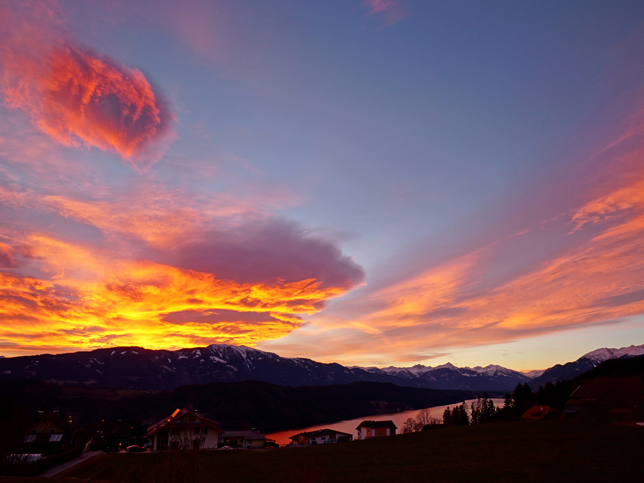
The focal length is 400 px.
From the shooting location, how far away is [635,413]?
48473 millimetres

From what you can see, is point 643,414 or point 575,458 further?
point 643,414

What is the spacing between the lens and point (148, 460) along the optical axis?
42.3 metres

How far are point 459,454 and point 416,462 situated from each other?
4.03 metres

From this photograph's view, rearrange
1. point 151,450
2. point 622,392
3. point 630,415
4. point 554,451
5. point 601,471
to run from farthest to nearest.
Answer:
point 622,392, point 151,450, point 630,415, point 554,451, point 601,471

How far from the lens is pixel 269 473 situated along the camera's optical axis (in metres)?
32.3

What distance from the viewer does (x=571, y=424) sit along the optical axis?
139 ft

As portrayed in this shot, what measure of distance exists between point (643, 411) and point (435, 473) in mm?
39772

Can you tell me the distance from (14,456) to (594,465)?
119 ft

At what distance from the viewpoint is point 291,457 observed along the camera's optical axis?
39.3 metres

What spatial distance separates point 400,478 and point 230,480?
12.6 meters

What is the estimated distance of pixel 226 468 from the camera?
116 feet

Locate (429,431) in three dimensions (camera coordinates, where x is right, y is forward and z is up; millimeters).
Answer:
(14191, 53858, -25559)

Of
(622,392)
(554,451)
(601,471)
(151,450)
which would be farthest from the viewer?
(622,392)

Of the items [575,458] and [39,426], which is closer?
[575,458]

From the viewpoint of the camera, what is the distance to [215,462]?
127 feet

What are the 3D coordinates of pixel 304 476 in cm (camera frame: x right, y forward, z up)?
(-57, 1244, -736)

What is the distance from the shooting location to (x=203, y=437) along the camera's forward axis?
45.0 feet

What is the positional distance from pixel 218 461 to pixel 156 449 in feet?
79.4

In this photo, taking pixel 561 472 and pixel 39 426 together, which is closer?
pixel 561 472

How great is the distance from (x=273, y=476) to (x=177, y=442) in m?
21.6

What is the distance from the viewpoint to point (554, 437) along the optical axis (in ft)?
115

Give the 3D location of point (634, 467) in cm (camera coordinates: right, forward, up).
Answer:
(1732, 2283, -1259)
